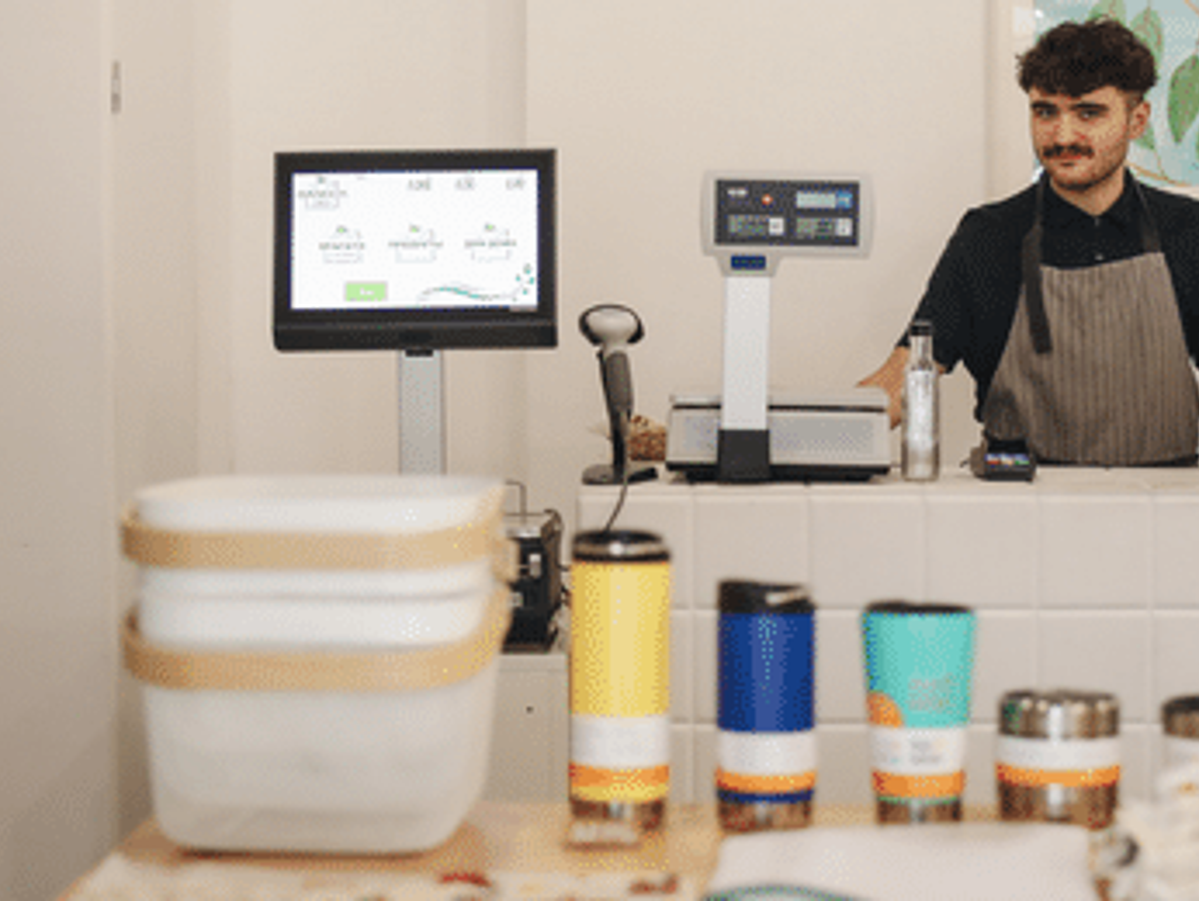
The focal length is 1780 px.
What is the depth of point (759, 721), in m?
1.347
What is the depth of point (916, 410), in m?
2.023
